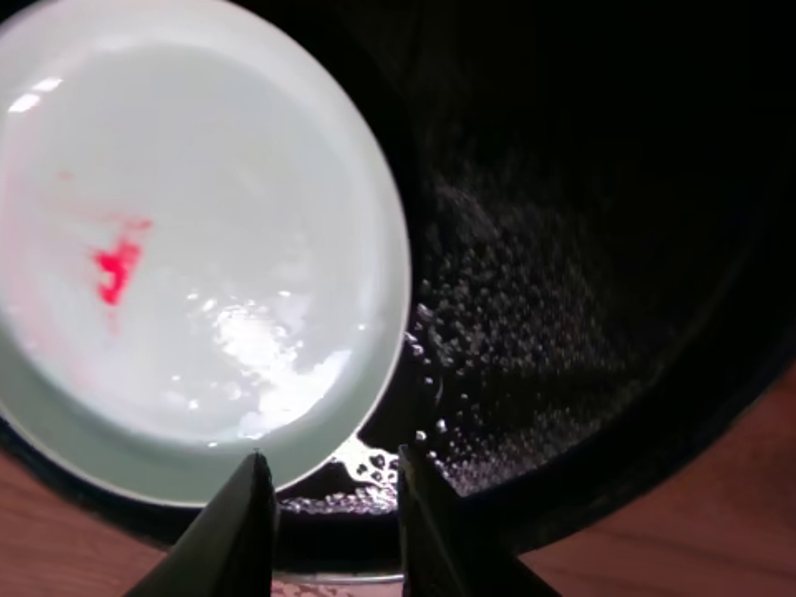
Question: How far is the plate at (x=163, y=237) displaced vertically from the end effector's aim, in the end effector frame in centimetres?
Answer: 0.7 centimetres up

Question: Which way to the plate from the tool tip, left or right?
a) right b) left
Answer: b)

Question: How far back from the lens is the plate?
a) 9.3 centimetres b) 20.3 centimetres
Answer: b)

